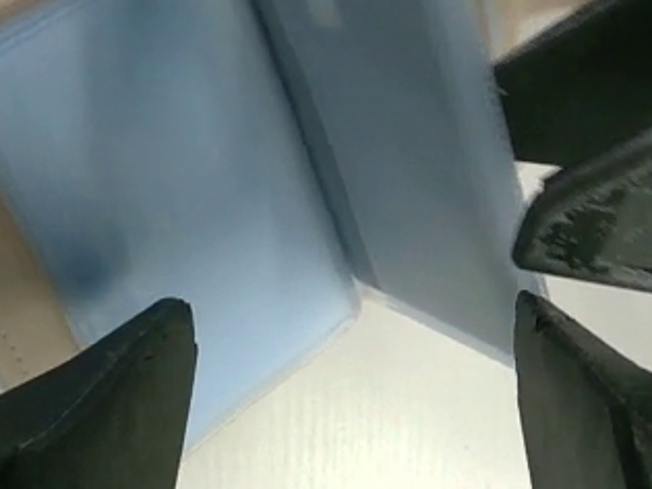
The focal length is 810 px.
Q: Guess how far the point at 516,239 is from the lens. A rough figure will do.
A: 4 inches
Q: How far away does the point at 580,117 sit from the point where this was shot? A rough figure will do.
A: 5 inches
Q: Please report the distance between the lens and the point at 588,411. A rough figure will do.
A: 4 inches
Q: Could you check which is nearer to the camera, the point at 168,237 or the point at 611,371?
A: the point at 611,371
